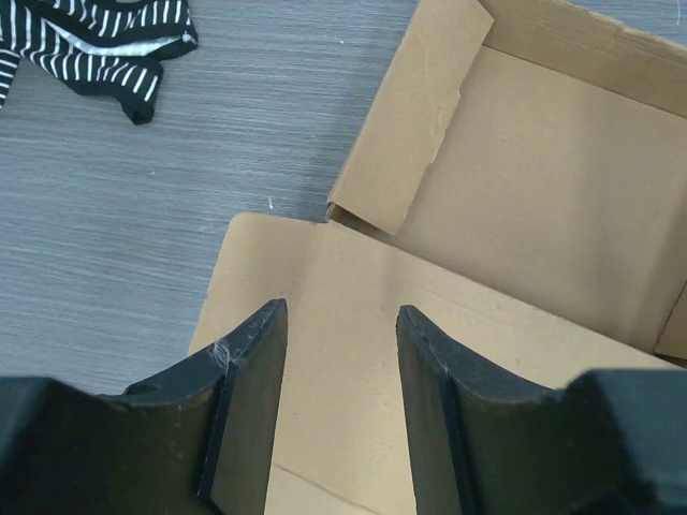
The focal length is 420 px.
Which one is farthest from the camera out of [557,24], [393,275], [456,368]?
[557,24]

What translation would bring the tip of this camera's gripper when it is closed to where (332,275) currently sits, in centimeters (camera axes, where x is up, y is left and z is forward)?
(0.7, 0.6, 11.8)

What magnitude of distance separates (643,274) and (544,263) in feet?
0.236

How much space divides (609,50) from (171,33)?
1.088ft

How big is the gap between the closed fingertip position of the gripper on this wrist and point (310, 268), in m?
0.121

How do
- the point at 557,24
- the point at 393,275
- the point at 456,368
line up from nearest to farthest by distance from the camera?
the point at 456,368, the point at 393,275, the point at 557,24

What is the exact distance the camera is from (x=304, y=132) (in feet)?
1.096

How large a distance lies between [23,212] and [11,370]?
0.126 m

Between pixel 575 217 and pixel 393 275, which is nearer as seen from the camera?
pixel 393 275

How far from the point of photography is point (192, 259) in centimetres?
32.8

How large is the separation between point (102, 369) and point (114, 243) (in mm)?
99

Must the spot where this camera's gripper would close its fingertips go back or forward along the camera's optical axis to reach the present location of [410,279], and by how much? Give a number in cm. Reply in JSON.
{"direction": "forward", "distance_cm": 11.3}

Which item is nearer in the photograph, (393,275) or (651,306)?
(393,275)

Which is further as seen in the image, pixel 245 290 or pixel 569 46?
pixel 569 46

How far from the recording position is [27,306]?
0.332m

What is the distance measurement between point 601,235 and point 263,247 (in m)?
0.248

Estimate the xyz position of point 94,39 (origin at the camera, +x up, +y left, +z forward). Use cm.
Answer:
(17.6, 19.9, 33.2)

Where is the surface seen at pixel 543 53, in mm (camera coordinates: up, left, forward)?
(159, -153, 320)

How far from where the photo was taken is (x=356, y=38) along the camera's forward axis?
1.116ft

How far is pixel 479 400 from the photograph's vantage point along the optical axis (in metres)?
0.061

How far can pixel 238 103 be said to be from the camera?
0.340 metres

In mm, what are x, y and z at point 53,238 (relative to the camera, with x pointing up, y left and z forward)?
(17, 236, 337)

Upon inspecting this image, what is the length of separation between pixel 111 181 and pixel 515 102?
0.329 metres

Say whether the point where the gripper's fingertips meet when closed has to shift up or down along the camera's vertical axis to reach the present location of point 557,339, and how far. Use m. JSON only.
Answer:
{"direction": "down", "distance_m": 0.031}

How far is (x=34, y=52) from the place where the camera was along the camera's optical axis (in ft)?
1.095

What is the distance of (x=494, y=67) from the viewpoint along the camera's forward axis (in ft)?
1.085

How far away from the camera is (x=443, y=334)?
0.363ft
